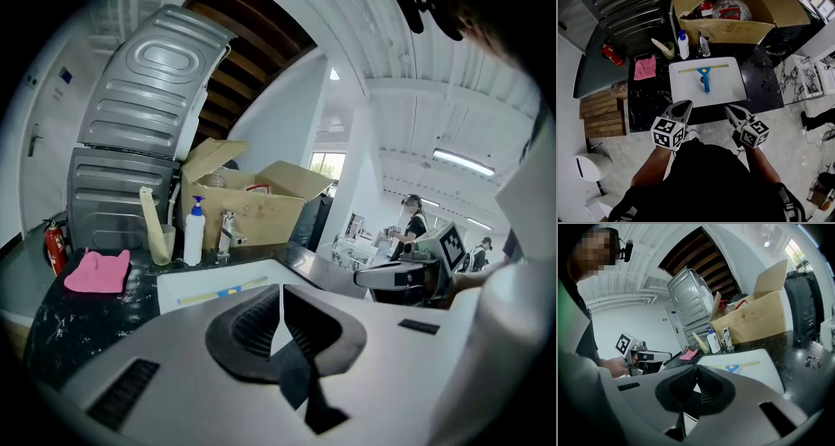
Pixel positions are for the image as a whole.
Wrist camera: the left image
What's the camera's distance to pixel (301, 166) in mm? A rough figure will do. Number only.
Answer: 969
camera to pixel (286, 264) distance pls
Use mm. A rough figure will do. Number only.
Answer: 533
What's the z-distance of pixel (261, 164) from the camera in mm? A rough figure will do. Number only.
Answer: 1259
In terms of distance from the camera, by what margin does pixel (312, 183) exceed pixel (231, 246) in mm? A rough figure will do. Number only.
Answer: 261
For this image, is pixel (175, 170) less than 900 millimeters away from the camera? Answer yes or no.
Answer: yes
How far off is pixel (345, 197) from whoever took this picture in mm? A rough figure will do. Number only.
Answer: 1481
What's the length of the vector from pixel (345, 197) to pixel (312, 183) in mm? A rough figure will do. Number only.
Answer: 922
